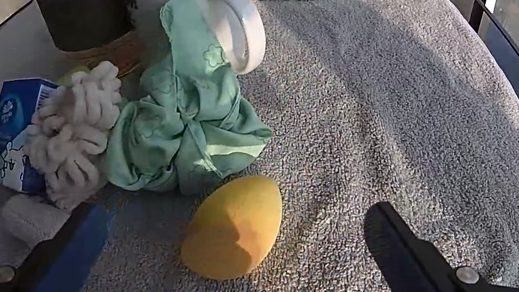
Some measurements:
Keeping the egg-shaped sponge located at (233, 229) where it is, which way must the tissue pack be moved to reach it, right or left?
right
If the robot picked up the tissue pack and carried it over to the egg-shaped sponge, would it move up or down in the image?
down
Is the egg-shaped sponge narrow enough for the fingers, given they open to 60 mm?
Yes
